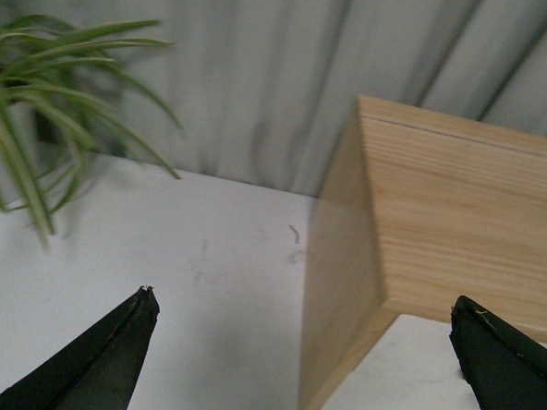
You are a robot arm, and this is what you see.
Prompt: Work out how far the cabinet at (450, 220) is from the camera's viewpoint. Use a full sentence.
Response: The cabinet at (450, 220) has a depth from the camera of 26.4 cm.

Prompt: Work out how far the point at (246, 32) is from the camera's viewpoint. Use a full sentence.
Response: The point at (246, 32) has a depth from the camera of 42.3 cm.

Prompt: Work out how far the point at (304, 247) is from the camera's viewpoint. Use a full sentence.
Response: The point at (304, 247) has a depth from the camera of 51.6 cm.

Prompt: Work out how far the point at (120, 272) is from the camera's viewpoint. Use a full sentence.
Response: The point at (120, 272) has a depth from the camera of 42.6 cm.

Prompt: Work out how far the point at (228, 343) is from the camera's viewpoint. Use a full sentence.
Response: The point at (228, 343) has a depth from the camera of 39.0 cm.

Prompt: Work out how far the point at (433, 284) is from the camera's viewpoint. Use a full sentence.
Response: The point at (433, 284) has a depth from the camera of 21.3 cm.

